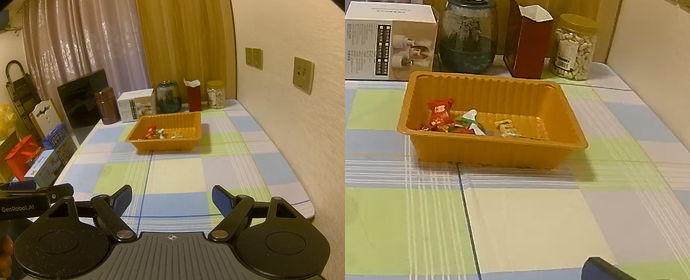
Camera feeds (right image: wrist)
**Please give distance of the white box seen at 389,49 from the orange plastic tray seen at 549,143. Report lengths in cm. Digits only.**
38.9

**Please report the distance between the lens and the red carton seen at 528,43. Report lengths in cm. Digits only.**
83.4

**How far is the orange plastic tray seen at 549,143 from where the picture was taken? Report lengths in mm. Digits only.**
556

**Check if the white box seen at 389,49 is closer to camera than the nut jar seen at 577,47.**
Yes.

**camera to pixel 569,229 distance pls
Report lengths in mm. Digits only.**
507

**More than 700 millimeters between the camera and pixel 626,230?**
No.

